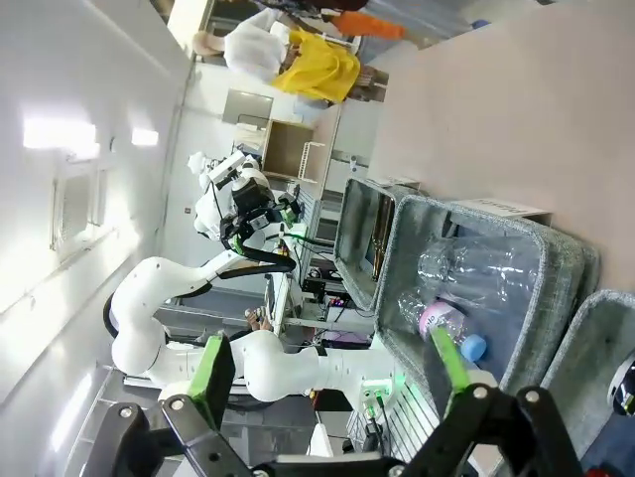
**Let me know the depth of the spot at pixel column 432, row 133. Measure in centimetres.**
~64.0 cm

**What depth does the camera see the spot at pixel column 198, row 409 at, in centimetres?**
~10.8 cm

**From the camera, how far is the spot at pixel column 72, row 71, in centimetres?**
~183.1 cm

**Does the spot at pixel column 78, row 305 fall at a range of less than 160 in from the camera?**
yes

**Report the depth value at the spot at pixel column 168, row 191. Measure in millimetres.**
~5161 mm

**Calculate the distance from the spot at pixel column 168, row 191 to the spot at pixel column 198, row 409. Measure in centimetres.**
~560.6 cm

